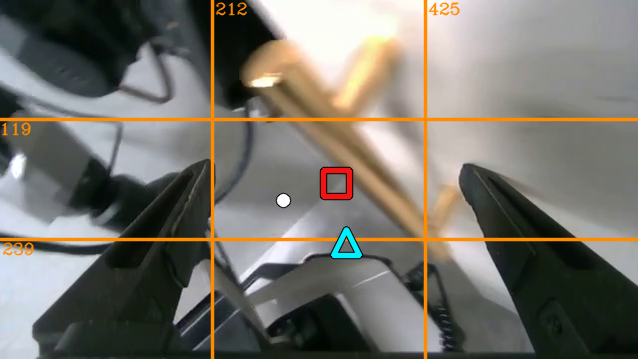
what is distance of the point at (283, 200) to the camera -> 85.4cm
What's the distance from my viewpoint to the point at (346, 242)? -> 85.3cm
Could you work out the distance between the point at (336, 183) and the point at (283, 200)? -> 17.0cm
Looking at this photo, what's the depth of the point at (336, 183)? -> 93.6cm
